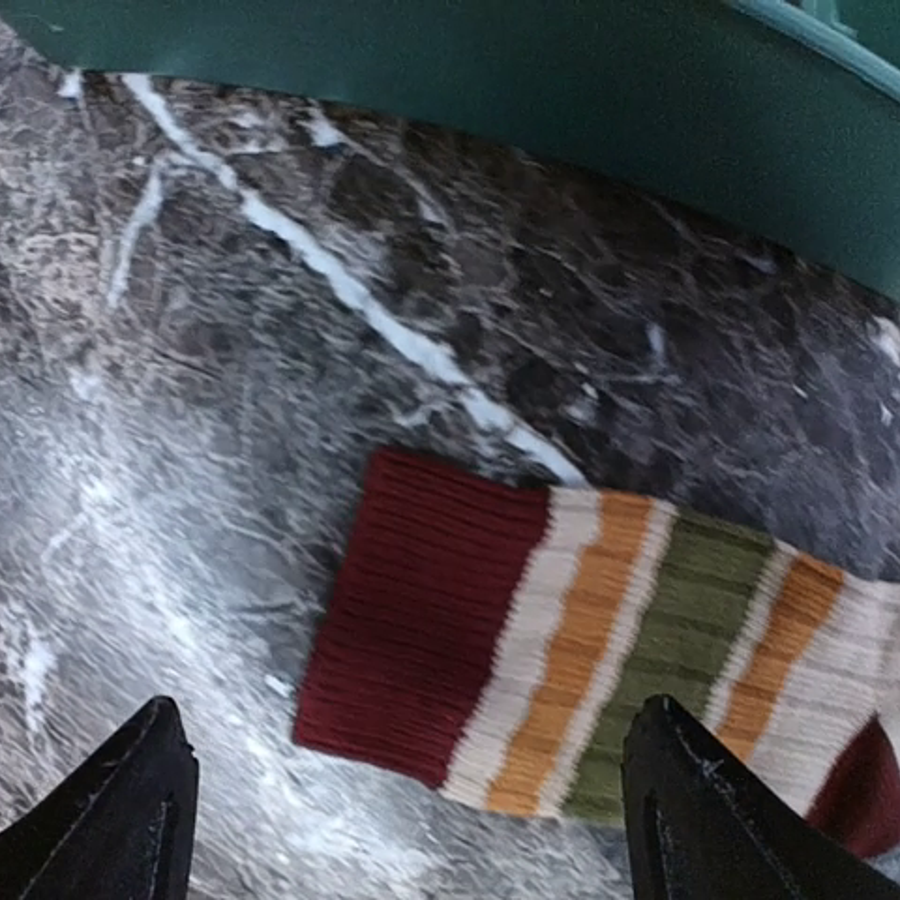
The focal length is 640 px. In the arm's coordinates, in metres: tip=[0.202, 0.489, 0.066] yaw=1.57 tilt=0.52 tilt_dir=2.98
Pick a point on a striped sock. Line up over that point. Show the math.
Striped sock: pixel (505, 623)
Going straight down, the gripper lands at: (391, 690)
Gap right in the image ~ 0.027 m
Gap up in the image ~ 0.015 m
Image right, in the arm's axes = (cos(yaw), sin(yaw)) = (cos(1.57), sin(1.57)) = (0.001, 1.000)
Image up, in the arm's axes = (-sin(yaw), cos(yaw)) = (-1.000, 0.001)
Move = gap right * image right + gap up * image up = 0.027 * (0.001, 1.000) + 0.015 * (-1.000, 0.001) = (-0.015, 0.027) m
New position = tip + move = (0.202, 0.489) + (-0.015, 0.027) = (0.187, 0.516) m
Length of the move = sqrt((-0.015)**2 + 0.027**2) = 0.031 m
Lined up before moving (within 0.02 m)? 0.031 >= 0.02, so no
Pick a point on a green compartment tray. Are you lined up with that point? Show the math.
Green compartment tray: pixel (747, 111)
Going straight down, the gripper lands at: (391, 690)
Gap right in the image ~ 0.056 m
Gap up in the image ~ 0.107 m
Image right, in the arm's axes = (cos(yaw), sin(yaw)) = (cos(1.57), sin(1.57)) = (0.001, 1.000)
Image up, in the arm's axes = (-sin(yaw), cos(yaw)) = (-1.000, 0.001)
Move = gap right * image right + gap up * image up = 0.056 * (0.001, 1.000) + 0.107 * (-1.000, 0.001) = (-0.107, 0.056) m
New position = tip + move = (0.202, 0.489) + (-0.107, 0.056) = (0.095, 0.545) m
Length of the move = sqrt((-0.107)**2 + 0.056**2) = 0.121 m
Lined up (within 0.02 m)? 0.121 >= 0.02, so no
